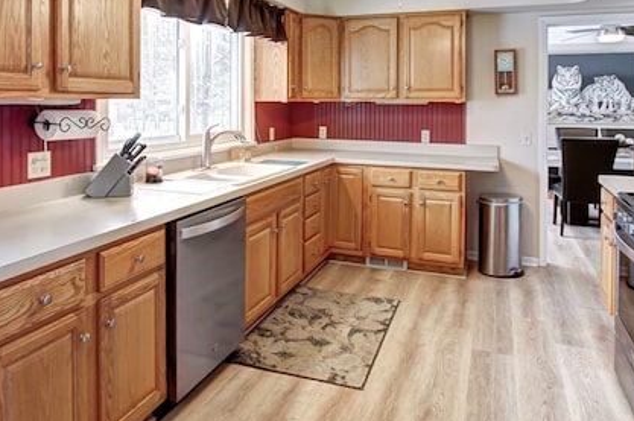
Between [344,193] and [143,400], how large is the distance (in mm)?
2825

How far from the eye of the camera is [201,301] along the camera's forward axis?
103 inches

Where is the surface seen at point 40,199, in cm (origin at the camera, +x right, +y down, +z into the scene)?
(-119, -5, 244)

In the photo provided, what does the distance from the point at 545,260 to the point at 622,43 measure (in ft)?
18.1

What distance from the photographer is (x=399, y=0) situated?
4742 millimetres

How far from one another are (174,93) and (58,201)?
4.32ft

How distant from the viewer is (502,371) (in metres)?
3.02

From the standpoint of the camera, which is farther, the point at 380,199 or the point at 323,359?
the point at 380,199

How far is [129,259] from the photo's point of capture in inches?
83.3

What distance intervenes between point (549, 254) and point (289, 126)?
8.71 feet

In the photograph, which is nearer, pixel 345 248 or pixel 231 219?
pixel 231 219

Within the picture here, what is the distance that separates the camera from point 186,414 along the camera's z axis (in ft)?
8.28

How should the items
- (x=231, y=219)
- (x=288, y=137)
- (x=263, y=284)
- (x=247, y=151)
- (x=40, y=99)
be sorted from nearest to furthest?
(x=40, y=99) → (x=231, y=219) → (x=263, y=284) → (x=247, y=151) → (x=288, y=137)

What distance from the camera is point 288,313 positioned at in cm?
371

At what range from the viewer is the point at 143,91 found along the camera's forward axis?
3280 mm

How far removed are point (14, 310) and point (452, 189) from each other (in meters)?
3.50

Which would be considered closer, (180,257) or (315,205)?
(180,257)

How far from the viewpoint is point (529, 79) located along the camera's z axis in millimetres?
4820

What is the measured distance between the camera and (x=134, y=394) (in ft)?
7.29

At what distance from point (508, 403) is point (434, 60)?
114 inches

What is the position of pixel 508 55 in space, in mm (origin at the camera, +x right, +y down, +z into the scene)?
(1569, -1278, 4804)

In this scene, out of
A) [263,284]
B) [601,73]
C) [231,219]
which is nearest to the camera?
[231,219]

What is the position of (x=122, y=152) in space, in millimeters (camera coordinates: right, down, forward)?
(-910, -271, 2654)
